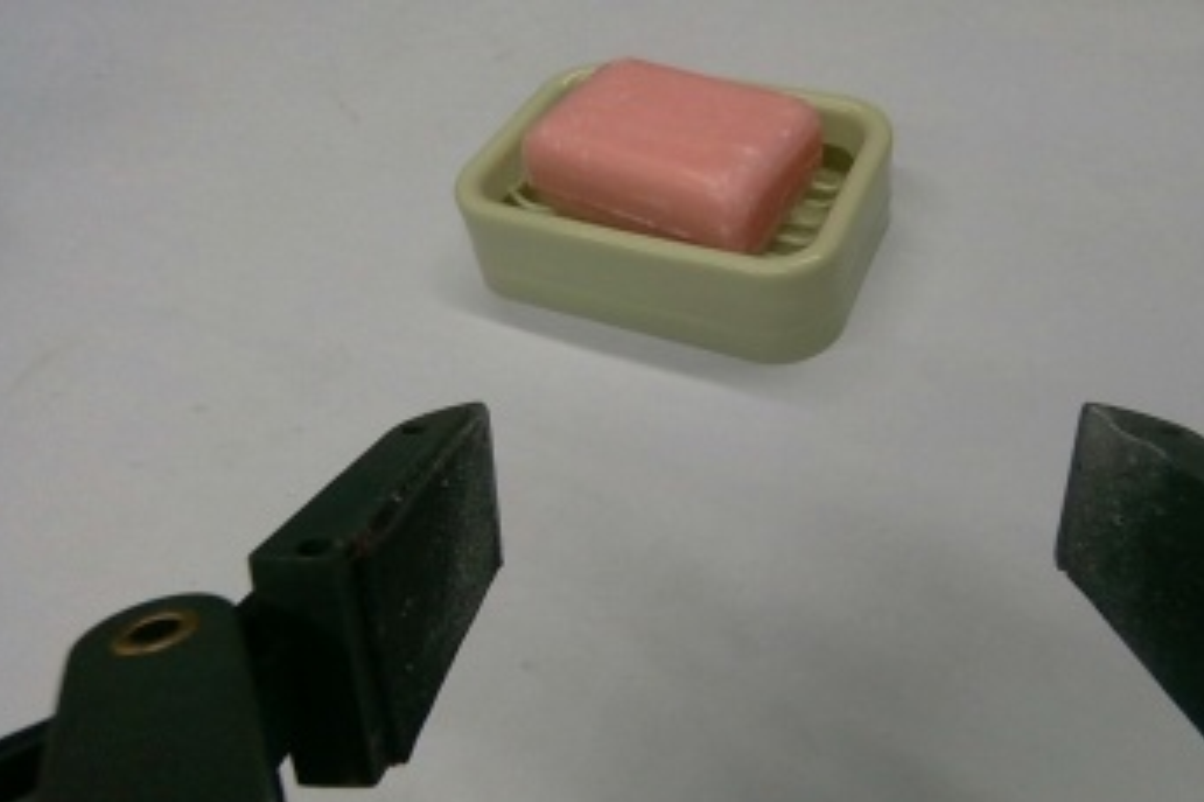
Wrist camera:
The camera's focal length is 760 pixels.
[request] wondering how long the pink soap at pixel (673, 152) is
Options: 6 inches | 2 inches | 3 inches | 1 inch
[reply] 3 inches
